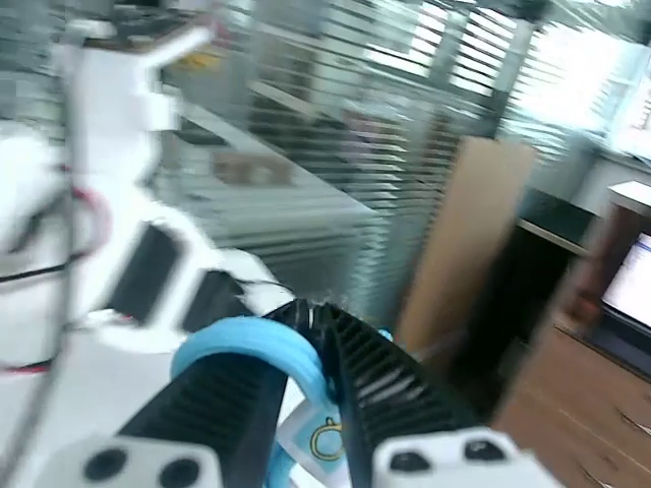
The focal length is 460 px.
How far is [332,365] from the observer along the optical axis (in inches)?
4.51

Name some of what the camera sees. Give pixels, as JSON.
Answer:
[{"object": "blue ring", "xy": [244, 346]}]

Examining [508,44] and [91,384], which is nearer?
[91,384]

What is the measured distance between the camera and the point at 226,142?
2.453ft

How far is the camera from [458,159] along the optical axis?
1.099m

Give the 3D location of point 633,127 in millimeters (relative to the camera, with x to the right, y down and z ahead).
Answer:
(1084, -386, 1603)

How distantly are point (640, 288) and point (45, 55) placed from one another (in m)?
1.137

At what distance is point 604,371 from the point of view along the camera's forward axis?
3.395 ft

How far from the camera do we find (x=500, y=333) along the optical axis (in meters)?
1.667

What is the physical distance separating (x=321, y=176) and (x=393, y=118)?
0.633ft

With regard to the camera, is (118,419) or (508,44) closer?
(118,419)

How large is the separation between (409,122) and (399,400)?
935 mm

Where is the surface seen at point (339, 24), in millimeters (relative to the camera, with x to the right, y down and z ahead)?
(30, -358, 774)

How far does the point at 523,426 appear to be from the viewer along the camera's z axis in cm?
116.9

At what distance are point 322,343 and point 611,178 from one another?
188.7 centimetres

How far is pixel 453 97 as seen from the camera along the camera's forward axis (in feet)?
3.326

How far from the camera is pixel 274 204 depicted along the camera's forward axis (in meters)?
0.864

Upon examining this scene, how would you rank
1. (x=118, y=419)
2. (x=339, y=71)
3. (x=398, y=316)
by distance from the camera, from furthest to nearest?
1. (x=398, y=316)
2. (x=339, y=71)
3. (x=118, y=419)
